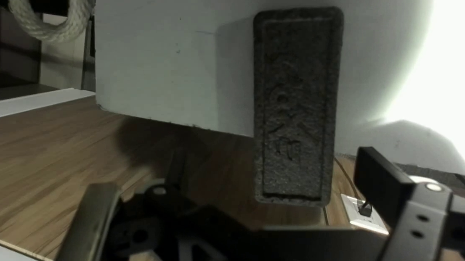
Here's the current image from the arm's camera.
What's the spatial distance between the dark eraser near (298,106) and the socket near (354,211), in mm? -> 676 mm
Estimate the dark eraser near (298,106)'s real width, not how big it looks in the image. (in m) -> 0.047 m
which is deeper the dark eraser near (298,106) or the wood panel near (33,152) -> the wood panel
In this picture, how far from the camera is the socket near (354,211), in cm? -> 75.4 cm
